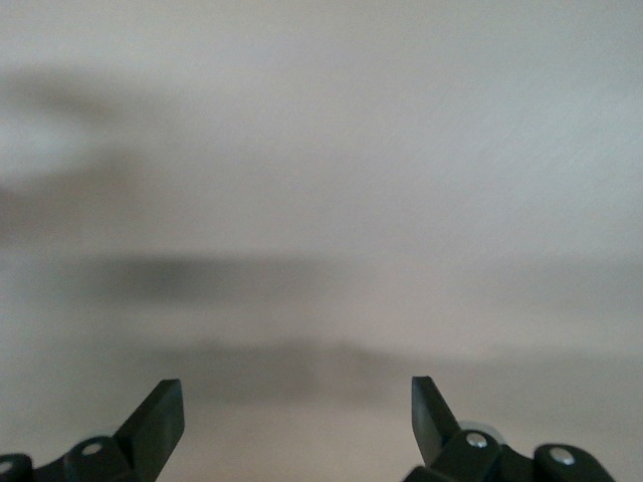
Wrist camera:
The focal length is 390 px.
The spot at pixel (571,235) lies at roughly 22.4 cm from the camera.
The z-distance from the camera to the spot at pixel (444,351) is 23.8 cm.
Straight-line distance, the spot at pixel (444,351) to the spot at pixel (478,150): 12.3 cm.
